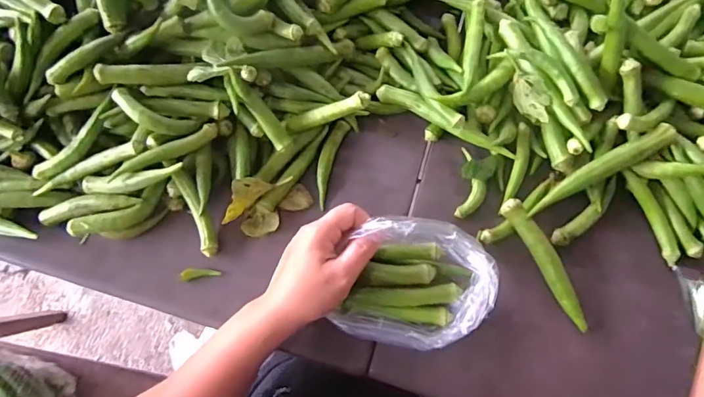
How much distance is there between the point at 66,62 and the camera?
44.2 centimetres

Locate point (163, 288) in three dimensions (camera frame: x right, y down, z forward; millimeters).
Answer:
(-192, 92, 483)

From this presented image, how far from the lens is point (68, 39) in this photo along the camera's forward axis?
456 millimetres

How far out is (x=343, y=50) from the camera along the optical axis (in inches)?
20.47

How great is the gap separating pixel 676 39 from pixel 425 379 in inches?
17.86

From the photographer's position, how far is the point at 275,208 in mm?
501

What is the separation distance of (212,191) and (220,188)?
0.01 meters

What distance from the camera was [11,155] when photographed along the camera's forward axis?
48.0 centimetres

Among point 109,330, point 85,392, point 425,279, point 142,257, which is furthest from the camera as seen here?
point 109,330

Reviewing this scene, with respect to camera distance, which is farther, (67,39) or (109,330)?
(109,330)

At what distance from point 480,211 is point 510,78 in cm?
14.5

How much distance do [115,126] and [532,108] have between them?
17.05 inches

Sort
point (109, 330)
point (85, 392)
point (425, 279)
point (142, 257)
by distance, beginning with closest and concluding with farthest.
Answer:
point (425, 279) → point (142, 257) → point (85, 392) → point (109, 330)

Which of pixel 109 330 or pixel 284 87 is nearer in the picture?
pixel 284 87

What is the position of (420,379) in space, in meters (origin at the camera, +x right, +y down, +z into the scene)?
(0.066, 0.174, 0.454)

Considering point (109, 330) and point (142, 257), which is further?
point (109, 330)

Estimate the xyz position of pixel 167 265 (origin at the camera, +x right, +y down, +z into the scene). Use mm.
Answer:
(-191, 69, 490)

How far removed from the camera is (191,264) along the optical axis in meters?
0.48

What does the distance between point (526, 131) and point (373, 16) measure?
0.704 feet

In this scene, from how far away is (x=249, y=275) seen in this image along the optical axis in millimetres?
486

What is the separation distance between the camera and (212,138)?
19.08 inches

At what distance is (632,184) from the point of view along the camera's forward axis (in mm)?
488

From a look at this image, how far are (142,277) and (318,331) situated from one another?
0.19m
